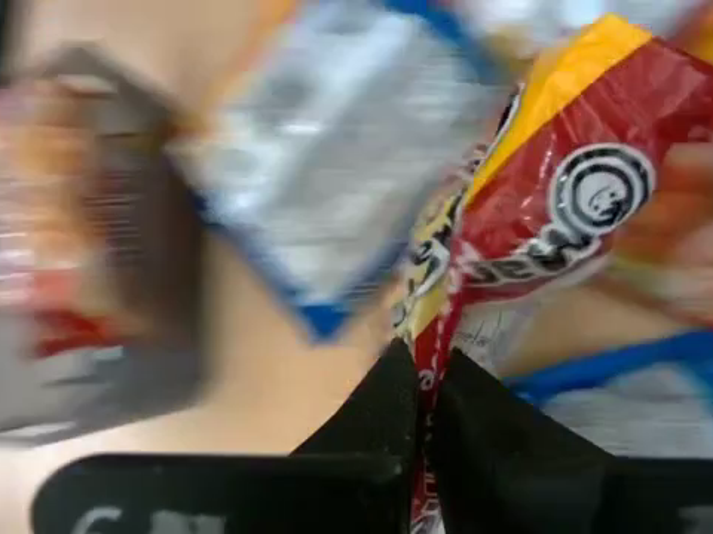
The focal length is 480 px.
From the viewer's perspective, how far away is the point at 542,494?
45 millimetres

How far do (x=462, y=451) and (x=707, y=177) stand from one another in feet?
0.47

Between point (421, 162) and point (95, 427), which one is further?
point (95, 427)

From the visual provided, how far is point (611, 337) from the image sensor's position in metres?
0.18

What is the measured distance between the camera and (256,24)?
31.6 cm

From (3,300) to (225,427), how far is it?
0.14 meters

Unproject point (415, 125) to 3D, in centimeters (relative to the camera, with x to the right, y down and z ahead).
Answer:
(2.2, -5.4, 18.3)

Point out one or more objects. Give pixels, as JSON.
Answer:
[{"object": "red packet", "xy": [544, 206]}]

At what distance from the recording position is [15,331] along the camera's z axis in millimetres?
290

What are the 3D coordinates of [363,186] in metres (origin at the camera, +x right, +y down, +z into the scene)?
(0.003, -0.032, 0.191)

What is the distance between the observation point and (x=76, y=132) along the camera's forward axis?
0.791ft

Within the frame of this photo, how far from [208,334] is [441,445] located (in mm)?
230

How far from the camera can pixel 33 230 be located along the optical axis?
0.25 metres

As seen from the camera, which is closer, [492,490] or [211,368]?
[492,490]

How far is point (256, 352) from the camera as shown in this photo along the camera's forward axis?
26.8 centimetres

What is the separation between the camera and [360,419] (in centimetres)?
6.8

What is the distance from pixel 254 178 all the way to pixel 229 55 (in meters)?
0.17
